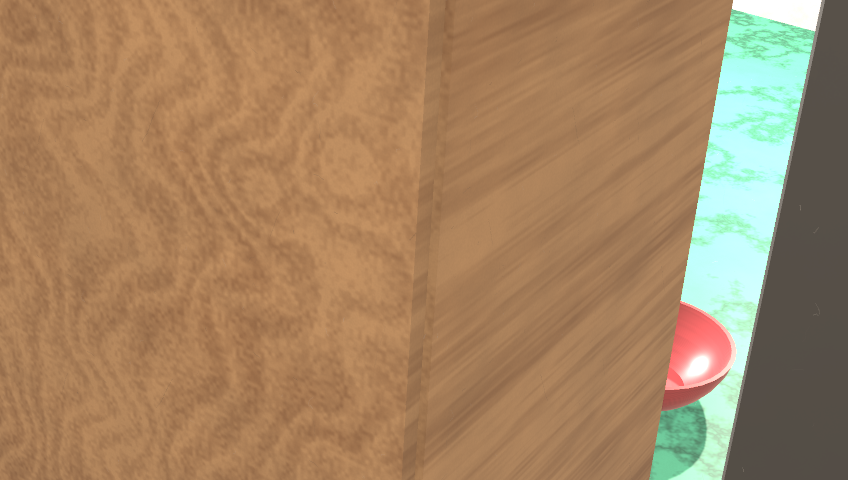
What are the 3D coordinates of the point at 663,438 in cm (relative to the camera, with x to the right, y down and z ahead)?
(14.7, 12.2, 77.9)

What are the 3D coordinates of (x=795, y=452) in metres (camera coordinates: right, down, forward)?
(0.163, 0.093, 0.555)

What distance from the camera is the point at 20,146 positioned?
504 millimetres

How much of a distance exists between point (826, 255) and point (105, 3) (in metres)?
0.295

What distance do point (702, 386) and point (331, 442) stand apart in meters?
0.365

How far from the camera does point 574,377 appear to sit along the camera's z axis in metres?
0.555

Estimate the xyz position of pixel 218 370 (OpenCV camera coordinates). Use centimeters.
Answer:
(-7.9, 5.0, 48.5)

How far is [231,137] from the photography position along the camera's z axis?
1.424ft

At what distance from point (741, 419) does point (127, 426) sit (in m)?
0.264

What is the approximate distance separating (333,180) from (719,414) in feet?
1.526

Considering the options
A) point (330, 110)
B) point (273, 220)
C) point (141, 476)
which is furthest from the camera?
point (141, 476)

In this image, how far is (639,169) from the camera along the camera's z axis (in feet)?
1.781

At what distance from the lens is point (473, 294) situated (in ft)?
1.455

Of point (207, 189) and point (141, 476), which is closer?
point (207, 189)

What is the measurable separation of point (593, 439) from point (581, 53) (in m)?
0.220

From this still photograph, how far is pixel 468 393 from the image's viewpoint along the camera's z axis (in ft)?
1.528

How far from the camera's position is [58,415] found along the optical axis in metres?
0.561

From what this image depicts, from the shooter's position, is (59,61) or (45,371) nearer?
(59,61)

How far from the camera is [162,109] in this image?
0.449 m

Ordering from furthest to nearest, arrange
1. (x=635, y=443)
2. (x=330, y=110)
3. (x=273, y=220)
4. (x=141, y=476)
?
(x=635, y=443), (x=141, y=476), (x=273, y=220), (x=330, y=110)

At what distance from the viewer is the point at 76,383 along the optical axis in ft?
1.782

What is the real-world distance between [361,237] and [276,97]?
5.4cm
